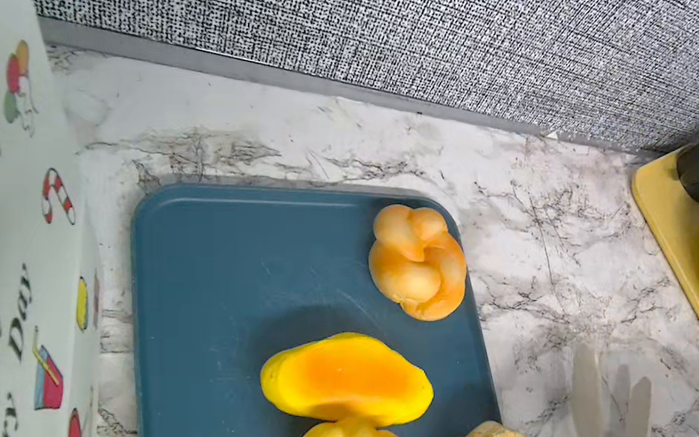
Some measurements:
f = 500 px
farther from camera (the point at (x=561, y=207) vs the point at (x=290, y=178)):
The point at (x=561, y=207)
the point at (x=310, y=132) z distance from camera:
47.1 cm
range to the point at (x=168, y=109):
43.3 cm
